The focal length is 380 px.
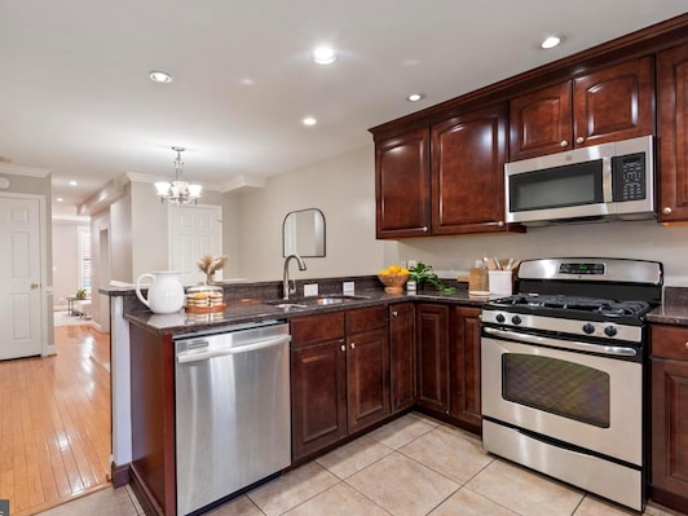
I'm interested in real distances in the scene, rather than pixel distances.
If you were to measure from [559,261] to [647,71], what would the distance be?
1.20m

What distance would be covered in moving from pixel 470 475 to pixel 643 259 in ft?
5.51

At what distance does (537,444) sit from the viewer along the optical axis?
215 centimetres

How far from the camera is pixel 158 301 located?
202 cm

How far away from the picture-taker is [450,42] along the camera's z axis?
2112 mm

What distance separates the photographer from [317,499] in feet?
6.39

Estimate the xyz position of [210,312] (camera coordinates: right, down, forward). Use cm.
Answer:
(-76, 31, 212)

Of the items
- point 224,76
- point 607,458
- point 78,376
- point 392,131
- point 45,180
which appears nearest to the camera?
point 607,458

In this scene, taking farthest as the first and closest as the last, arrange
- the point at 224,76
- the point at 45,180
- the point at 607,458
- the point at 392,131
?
1. the point at 45,180
2. the point at 392,131
3. the point at 224,76
4. the point at 607,458

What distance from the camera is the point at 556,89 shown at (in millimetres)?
2405

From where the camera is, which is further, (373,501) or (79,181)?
(79,181)

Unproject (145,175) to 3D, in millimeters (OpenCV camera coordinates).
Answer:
(-2800, -1168, 5195)

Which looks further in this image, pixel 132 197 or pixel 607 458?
pixel 132 197

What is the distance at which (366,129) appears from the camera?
3.57m

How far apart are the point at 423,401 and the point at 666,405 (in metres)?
1.45

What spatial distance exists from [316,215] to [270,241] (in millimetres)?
1204

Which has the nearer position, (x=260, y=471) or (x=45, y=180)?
(x=260, y=471)

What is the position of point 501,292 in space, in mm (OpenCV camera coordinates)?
(1154, 255, 2806)

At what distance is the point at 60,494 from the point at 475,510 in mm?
2169

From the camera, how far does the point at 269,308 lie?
229 centimetres

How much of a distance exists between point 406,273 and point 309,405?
4.80 ft

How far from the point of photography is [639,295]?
2.31 metres

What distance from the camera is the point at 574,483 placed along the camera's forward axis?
2018 millimetres
